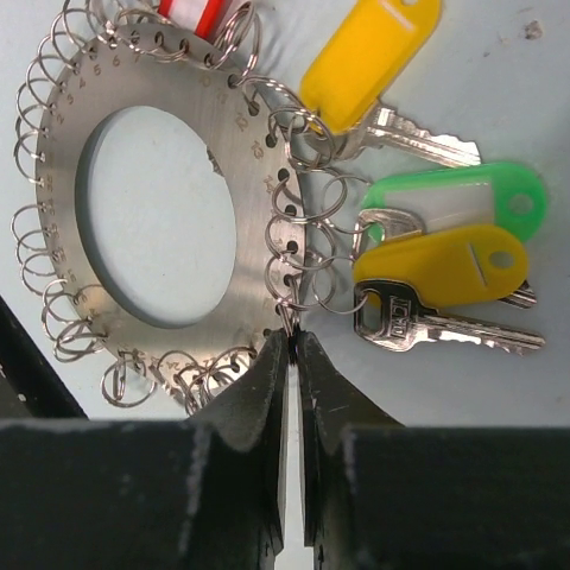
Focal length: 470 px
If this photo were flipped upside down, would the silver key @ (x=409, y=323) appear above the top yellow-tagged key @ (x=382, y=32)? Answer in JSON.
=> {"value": "yes"}
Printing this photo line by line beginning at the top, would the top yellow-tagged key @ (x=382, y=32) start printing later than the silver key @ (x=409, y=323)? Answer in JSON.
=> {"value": "no"}
